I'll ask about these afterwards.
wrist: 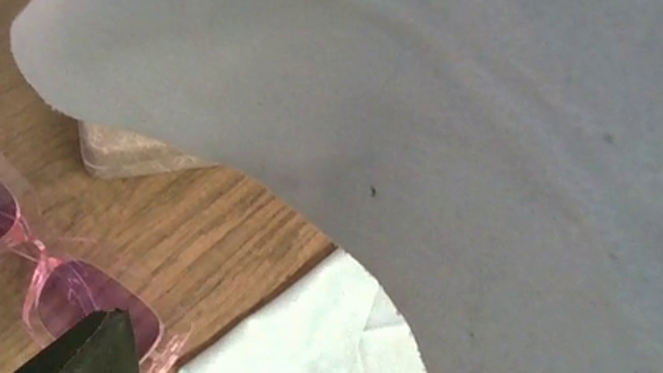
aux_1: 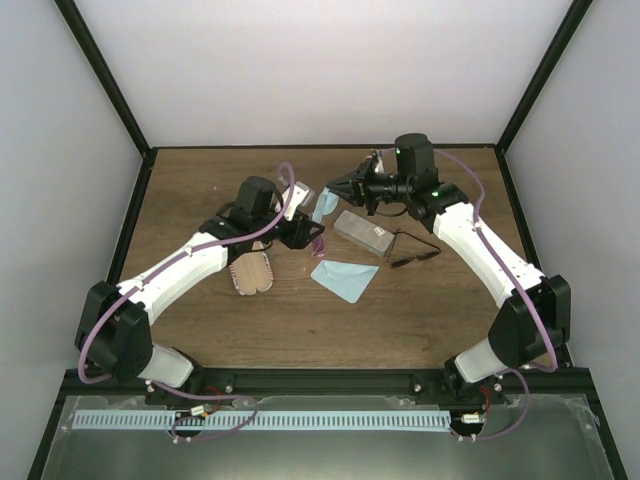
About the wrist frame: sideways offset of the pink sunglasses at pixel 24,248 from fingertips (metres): 0.116 left
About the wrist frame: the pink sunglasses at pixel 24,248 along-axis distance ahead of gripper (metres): 0.142
